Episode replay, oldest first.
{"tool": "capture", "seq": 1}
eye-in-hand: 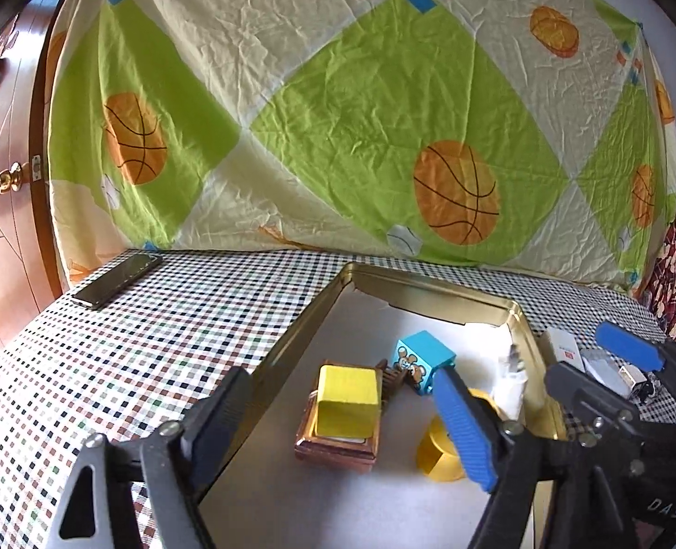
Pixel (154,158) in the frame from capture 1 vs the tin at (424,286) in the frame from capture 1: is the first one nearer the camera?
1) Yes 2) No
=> 2) No
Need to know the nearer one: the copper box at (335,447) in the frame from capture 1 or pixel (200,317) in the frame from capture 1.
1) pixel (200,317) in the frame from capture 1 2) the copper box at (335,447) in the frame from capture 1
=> 2) the copper box at (335,447) in the frame from capture 1
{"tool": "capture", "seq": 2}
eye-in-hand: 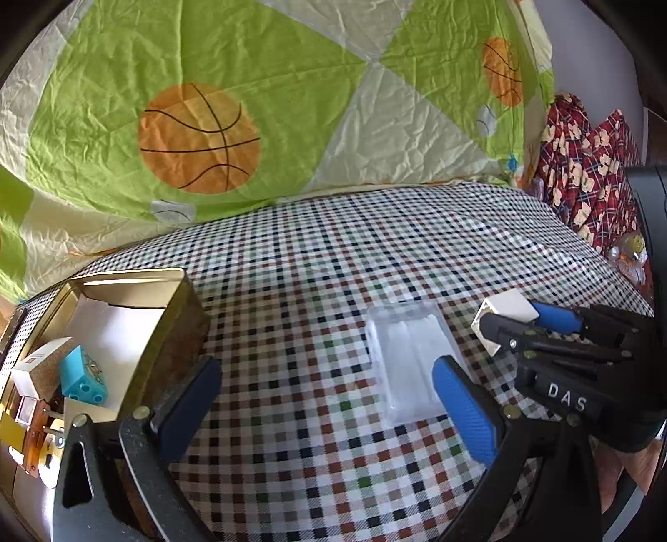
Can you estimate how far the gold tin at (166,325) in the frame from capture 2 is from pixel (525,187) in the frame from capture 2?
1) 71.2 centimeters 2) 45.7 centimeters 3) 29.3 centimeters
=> 1) 71.2 centimeters
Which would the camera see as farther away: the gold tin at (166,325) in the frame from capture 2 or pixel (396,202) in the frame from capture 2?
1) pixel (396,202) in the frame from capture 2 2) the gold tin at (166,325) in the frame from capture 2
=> 1) pixel (396,202) in the frame from capture 2
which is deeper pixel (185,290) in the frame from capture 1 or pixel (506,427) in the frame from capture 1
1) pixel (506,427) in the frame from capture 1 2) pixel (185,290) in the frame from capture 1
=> 2) pixel (185,290) in the frame from capture 1
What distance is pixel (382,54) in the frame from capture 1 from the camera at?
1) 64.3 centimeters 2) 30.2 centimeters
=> 2) 30.2 centimeters
